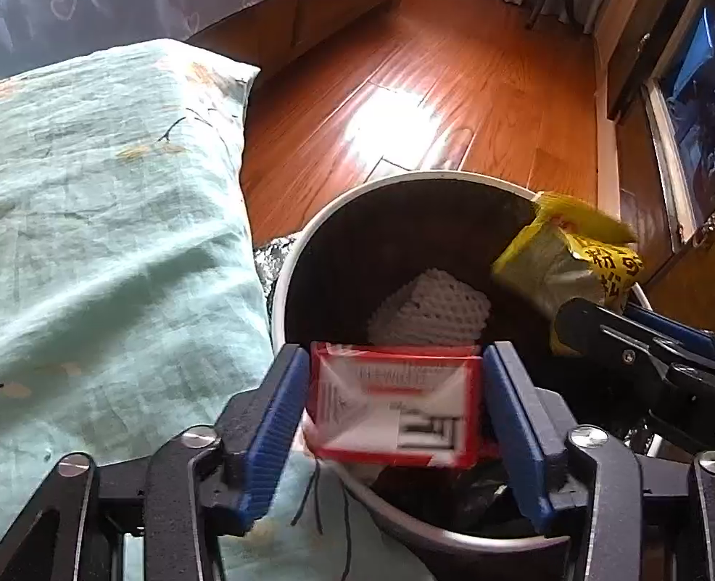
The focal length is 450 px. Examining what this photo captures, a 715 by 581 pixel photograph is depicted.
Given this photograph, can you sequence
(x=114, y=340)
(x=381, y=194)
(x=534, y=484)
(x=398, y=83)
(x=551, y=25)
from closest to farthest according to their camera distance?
(x=534, y=484) < (x=114, y=340) < (x=381, y=194) < (x=398, y=83) < (x=551, y=25)

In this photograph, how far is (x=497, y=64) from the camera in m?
1.33

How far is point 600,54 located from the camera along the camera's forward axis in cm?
135.9

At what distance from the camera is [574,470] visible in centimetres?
7.4

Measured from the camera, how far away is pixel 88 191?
182 millimetres

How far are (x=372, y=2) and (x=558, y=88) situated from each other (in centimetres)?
70.5

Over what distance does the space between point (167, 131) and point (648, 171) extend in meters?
0.81

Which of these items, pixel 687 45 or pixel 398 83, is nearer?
pixel 687 45

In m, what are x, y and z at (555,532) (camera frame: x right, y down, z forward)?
(0.034, 0.045, 0.067)

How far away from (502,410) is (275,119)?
1009 millimetres

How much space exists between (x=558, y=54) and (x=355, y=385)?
1.89 m

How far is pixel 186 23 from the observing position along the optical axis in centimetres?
58.4

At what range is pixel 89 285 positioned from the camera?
0.498 feet

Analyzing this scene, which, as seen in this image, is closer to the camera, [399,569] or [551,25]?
[399,569]

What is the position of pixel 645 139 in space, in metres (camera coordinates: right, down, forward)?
(0.586, -0.296, 0.741)

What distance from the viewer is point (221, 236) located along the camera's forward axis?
18.0 centimetres

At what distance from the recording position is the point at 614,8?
1.29m
